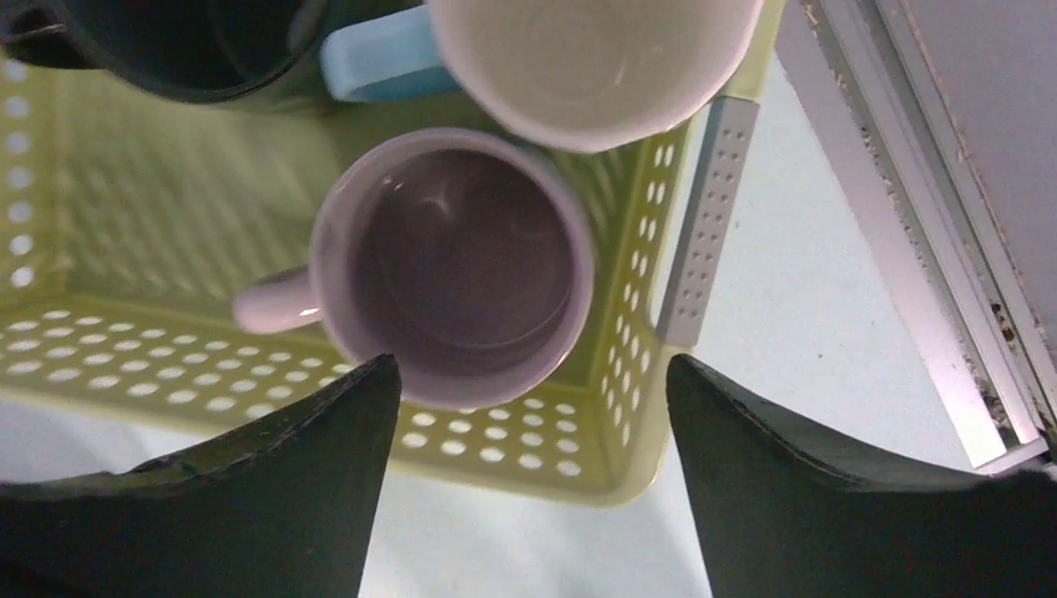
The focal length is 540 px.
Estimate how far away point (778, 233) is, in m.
0.250
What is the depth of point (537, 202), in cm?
23.7
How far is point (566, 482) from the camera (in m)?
0.192
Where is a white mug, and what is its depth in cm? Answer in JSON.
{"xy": [586, 51], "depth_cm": 22.4}
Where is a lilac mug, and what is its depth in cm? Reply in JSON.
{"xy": [455, 262], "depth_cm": 24.6}
